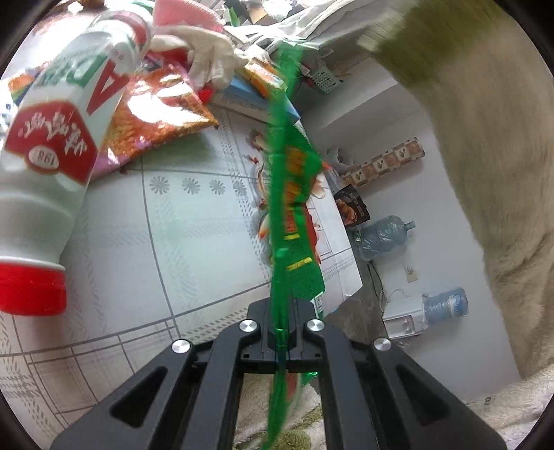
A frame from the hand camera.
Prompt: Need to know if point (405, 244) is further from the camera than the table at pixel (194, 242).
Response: yes

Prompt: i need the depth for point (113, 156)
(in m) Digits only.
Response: 0.09

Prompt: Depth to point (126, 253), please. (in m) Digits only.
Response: 0.09

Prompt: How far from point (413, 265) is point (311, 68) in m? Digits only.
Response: 1.68

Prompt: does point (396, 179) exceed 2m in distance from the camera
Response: no

